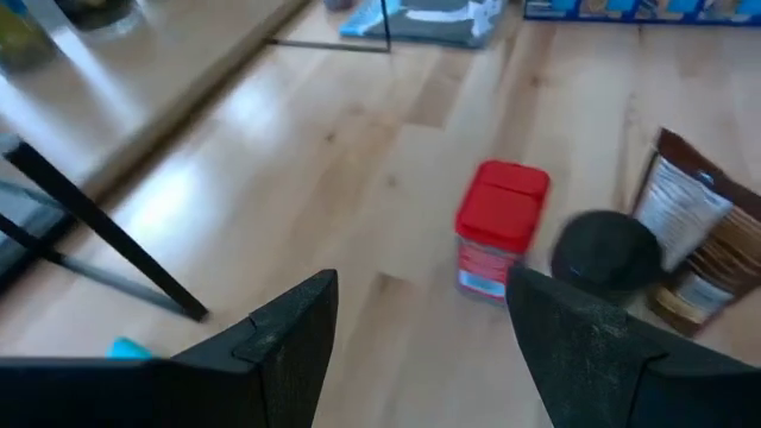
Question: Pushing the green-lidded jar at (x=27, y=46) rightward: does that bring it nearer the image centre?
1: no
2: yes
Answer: 2: yes

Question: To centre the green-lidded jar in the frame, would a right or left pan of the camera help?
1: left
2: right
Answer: 1: left

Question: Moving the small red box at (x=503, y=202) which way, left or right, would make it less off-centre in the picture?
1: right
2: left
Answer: 2: left

